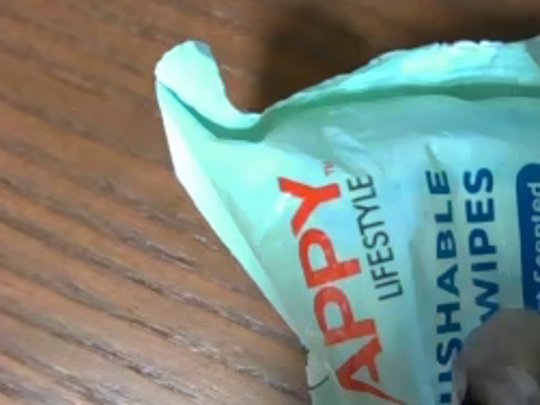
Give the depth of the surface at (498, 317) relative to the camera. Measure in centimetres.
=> Roughly 9.3 centimetres from the viewpoint.
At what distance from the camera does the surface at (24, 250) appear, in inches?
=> Roughly 4.8 inches.
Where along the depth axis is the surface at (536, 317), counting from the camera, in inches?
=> Depth: 3.7 inches.
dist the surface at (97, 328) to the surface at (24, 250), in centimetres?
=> Close to 1.7 centimetres.
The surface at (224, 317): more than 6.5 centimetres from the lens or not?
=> Yes
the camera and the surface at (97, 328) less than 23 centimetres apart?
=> Yes
